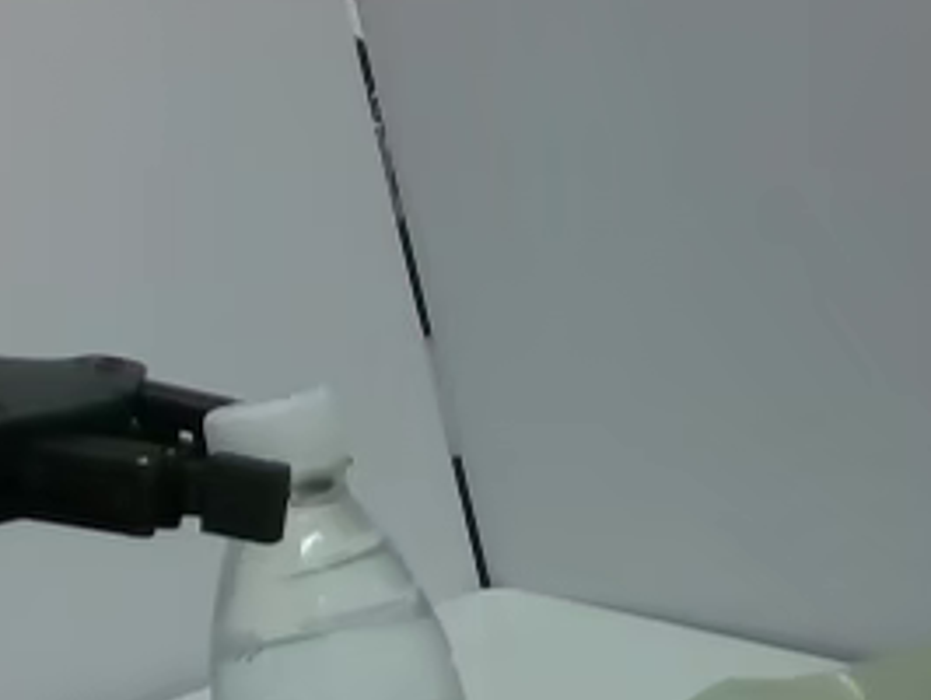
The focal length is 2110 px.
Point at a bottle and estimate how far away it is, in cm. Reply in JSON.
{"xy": [337, 694], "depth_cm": 49.3}
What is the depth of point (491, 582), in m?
1.029
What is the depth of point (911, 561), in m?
0.761
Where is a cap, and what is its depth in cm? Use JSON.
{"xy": [292, 432], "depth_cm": 48.6}
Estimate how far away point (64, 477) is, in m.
0.485
